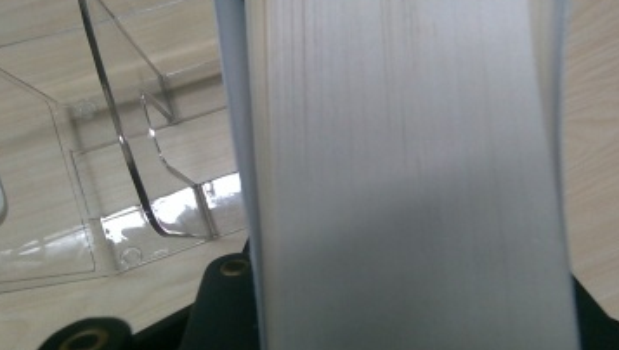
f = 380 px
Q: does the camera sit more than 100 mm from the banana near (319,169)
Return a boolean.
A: I can't answer that: there isn't a banana in the photo.
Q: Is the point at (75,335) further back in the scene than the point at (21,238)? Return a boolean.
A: False
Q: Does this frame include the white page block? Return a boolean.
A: True
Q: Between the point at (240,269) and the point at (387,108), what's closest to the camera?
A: The point at (387,108), it seems.
